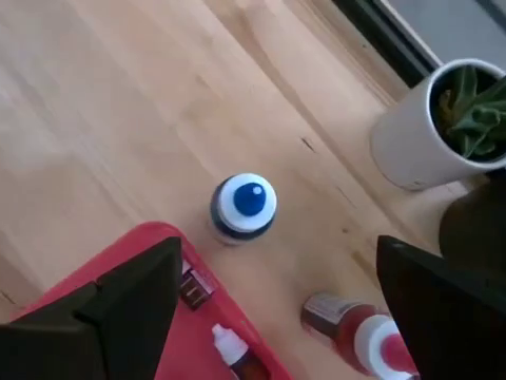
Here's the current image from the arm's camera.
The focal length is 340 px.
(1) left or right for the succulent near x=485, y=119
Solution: Right.
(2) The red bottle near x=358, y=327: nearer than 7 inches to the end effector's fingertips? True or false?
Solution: True.
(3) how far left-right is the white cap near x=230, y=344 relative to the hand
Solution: Left 1.0 inches.
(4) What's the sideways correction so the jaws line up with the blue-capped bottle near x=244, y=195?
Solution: Left 0.6 inches.
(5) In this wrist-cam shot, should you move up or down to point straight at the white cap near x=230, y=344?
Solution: Down.
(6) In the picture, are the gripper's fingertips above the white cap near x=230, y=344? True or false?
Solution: True.
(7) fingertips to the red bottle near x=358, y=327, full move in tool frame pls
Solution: Right 1.7 inches / down 2.7 inches / forward 1.6 inches.
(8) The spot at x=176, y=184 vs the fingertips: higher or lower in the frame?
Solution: Higher.
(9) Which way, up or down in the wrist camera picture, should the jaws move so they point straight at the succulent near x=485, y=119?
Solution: Up.
